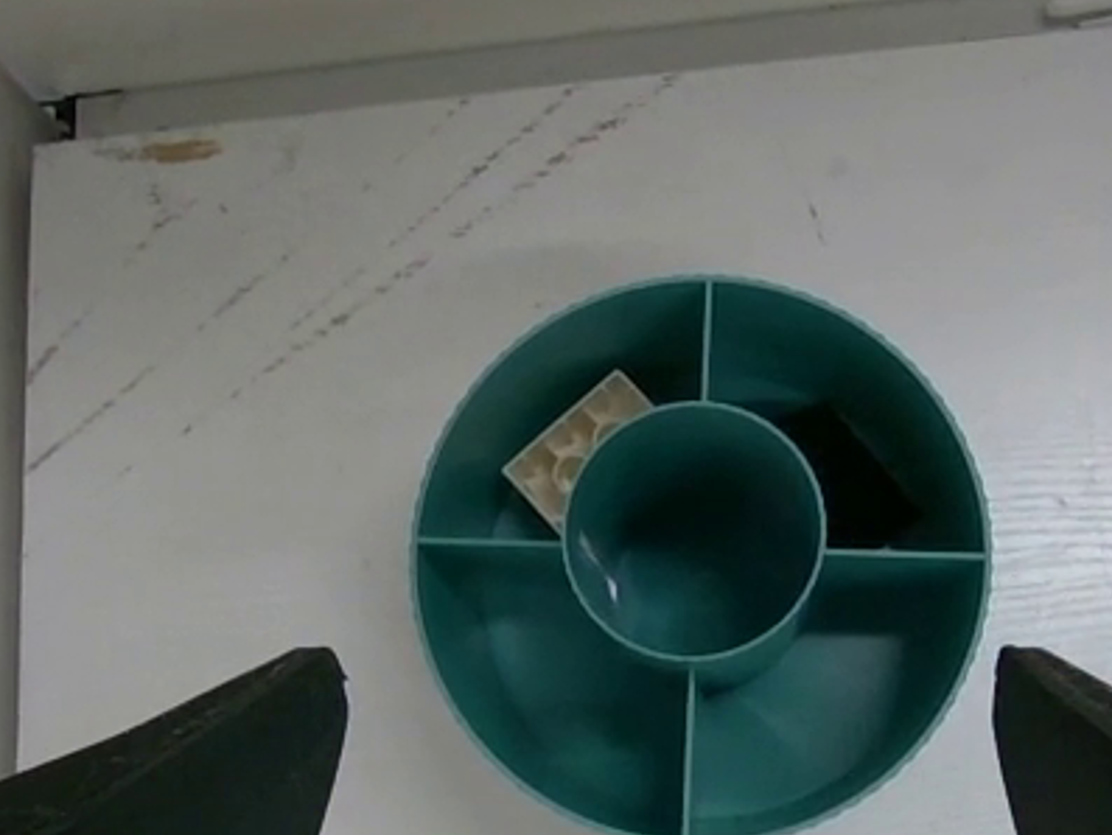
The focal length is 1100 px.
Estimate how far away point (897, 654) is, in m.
0.337
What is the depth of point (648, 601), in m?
0.349
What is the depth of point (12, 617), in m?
0.389
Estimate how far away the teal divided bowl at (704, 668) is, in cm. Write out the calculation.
Real span ≈ 15.0 cm
Edge pixels: (413, 560), (990, 560)
Span in the image = 990 - 413 = 577 px
Distance from the camera = focal length * real span / span in the image = 1100 * 15.0 / 577 = 28.6 cm
